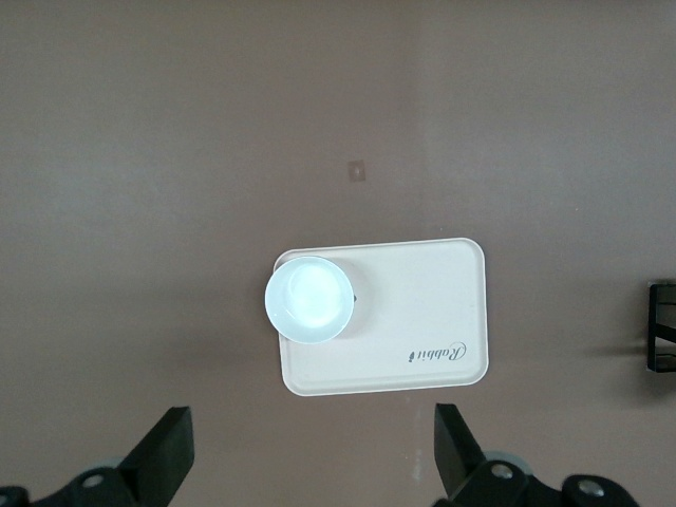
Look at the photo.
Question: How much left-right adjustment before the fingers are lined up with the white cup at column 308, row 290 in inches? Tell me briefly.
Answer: That's 1.4 inches left.

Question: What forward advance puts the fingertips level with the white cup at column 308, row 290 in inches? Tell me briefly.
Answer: Approximately 16.6 inches.

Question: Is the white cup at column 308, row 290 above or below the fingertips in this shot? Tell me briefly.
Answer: The white cup at column 308, row 290 appears above the fingertips in the shot.

